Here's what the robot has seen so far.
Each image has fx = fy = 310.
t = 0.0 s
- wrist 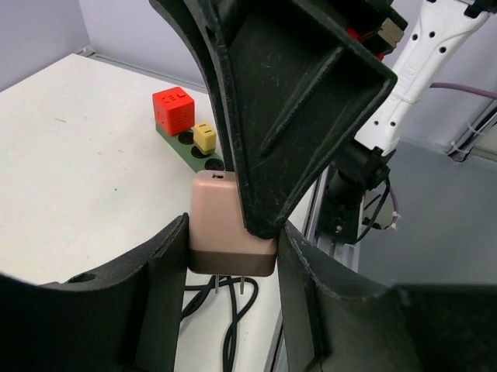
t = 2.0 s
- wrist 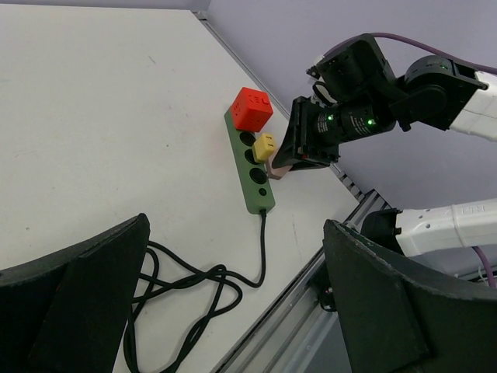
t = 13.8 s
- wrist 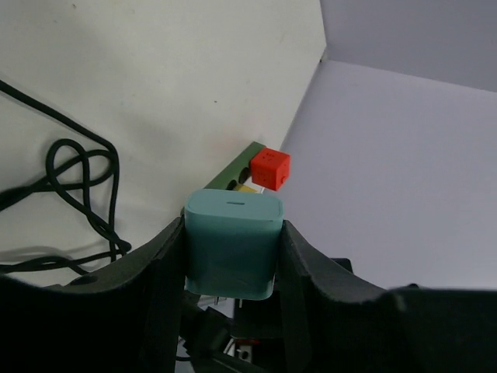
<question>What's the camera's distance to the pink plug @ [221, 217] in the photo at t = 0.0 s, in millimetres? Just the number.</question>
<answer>128</answer>
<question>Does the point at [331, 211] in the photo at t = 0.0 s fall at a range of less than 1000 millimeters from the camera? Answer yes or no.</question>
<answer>Yes.</answer>
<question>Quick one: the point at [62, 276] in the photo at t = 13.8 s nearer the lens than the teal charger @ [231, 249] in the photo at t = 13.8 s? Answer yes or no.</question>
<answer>No.</answer>
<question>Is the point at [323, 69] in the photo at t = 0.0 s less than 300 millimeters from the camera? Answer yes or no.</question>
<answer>Yes.</answer>
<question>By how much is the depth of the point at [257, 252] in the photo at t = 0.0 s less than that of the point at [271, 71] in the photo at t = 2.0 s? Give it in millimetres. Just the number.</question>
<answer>723</answer>
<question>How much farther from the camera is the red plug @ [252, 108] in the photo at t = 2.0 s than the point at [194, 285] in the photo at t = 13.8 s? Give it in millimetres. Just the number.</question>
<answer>435</answer>
